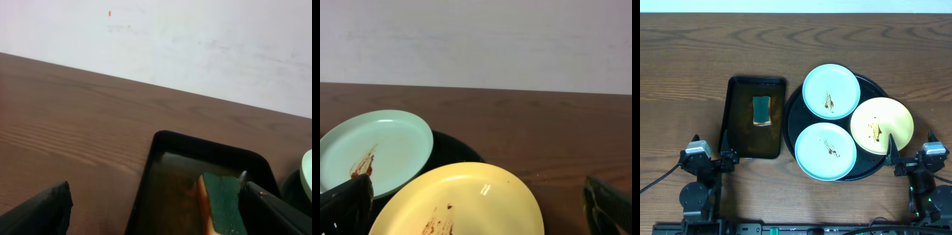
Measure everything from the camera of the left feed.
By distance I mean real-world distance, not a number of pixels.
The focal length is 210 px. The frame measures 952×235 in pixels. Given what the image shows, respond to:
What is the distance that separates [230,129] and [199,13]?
28.2cm

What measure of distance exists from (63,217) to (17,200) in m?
0.21

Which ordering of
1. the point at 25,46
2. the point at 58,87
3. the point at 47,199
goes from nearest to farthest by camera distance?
the point at 47,199 → the point at 58,87 → the point at 25,46

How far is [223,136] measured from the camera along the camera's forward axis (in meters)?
0.46

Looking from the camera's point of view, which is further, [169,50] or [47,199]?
[169,50]

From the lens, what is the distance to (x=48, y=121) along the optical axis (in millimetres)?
389

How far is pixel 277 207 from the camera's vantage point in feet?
0.23

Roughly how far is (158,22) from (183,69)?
5.40 inches

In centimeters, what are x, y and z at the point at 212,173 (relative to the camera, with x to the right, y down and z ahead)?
(9.3, 9.2, 34.8)

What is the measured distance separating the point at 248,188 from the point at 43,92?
48.9 centimetres

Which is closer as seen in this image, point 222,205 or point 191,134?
point 222,205

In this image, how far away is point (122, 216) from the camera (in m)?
0.26

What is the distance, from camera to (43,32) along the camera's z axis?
57.7cm

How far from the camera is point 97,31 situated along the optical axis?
1.825ft

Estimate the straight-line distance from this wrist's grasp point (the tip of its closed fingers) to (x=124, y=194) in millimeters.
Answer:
208

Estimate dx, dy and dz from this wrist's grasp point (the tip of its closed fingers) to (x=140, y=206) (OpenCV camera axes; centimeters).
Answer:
(-1.8, 8.0, 17.5)

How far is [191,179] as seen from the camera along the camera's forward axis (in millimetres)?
328

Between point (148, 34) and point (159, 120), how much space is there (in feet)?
0.77

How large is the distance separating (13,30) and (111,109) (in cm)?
39.6

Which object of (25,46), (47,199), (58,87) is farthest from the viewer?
(25,46)

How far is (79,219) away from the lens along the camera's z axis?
246 mm

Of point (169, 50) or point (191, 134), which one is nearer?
point (191, 134)

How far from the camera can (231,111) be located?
56.5cm

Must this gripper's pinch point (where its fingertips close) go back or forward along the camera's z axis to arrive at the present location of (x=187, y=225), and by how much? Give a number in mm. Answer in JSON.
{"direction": "forward", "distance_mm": 166}

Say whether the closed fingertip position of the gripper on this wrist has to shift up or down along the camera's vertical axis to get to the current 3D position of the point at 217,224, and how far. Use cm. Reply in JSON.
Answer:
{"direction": "down", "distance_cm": 8.8}

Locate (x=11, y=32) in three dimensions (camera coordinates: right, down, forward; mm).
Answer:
(-408, -239, 589)

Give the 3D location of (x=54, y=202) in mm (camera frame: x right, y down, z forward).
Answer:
(-40, 33, 82)
